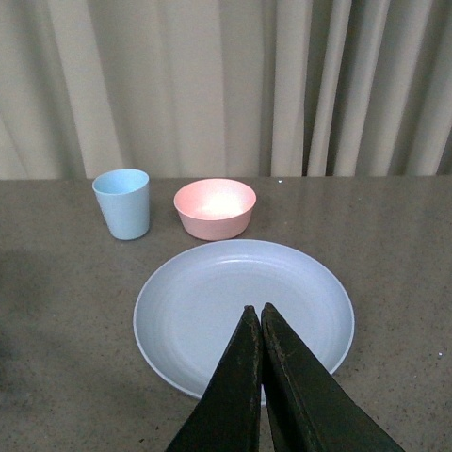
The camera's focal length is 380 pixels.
Sanity check: how long is the blue cup located at 111,184 really, in centimetres? Use a full sentence.
Tip to tip, the blue cup located at 111,184 measures about 10.2 centimeters.
Let's figure out how wide the blue cup located at 111,184 is. Measure in centimetres. Use a full sentence.
The true width of the blue cup located at 111,184 is 6.7 centimeters.
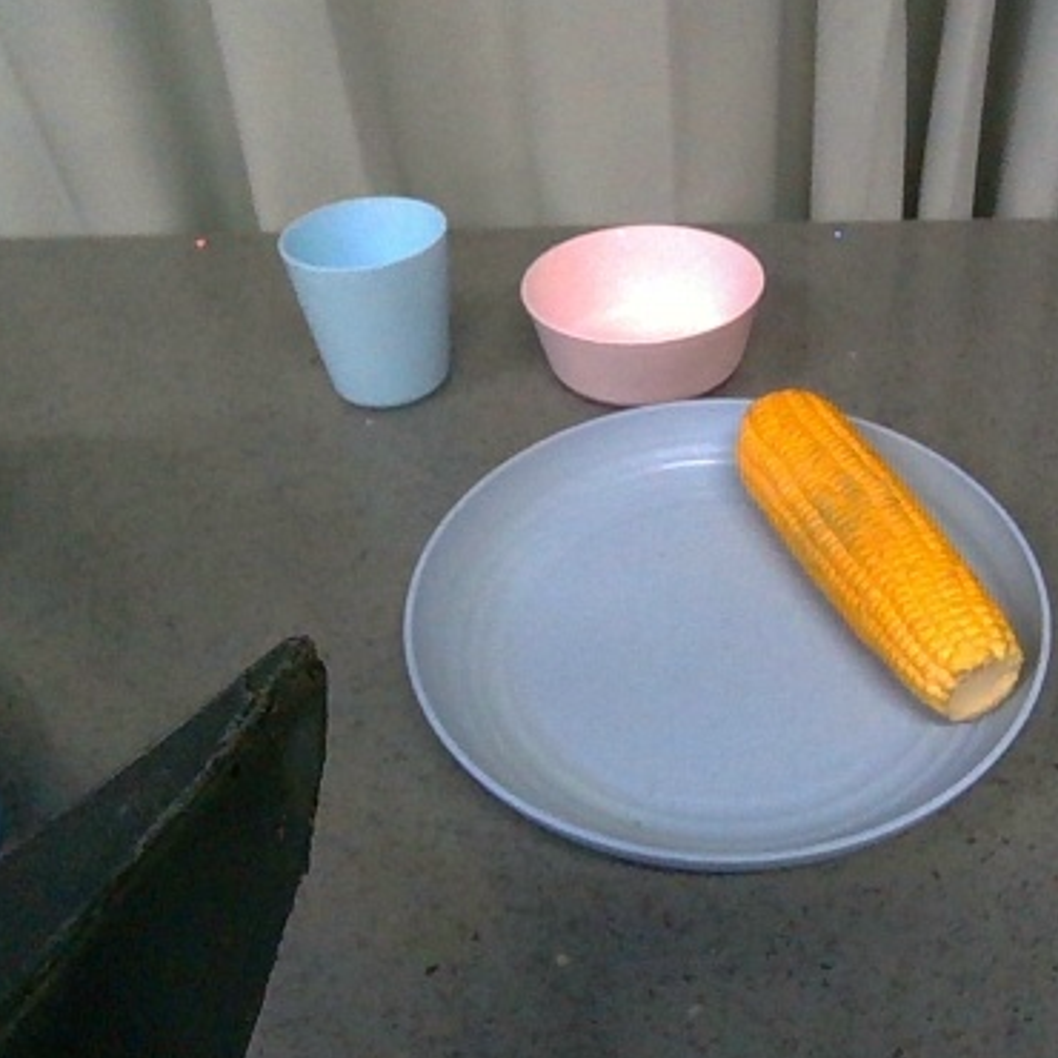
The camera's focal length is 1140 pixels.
Let's figure out how wide the corn located at 847,516 is. Measure in centimetres. Use a full sentence.
The true width of the corn located at 847,516 is 4.6 centimeters.
